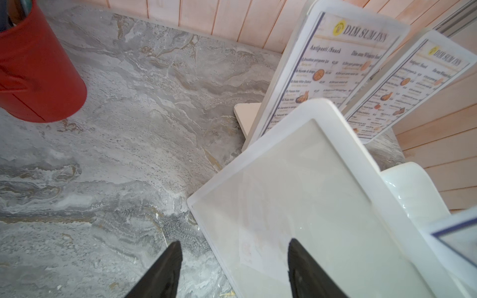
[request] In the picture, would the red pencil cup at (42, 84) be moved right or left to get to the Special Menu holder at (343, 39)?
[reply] right
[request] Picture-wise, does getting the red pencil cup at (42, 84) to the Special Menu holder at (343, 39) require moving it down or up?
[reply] up
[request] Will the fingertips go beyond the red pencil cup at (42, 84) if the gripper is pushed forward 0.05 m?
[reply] no
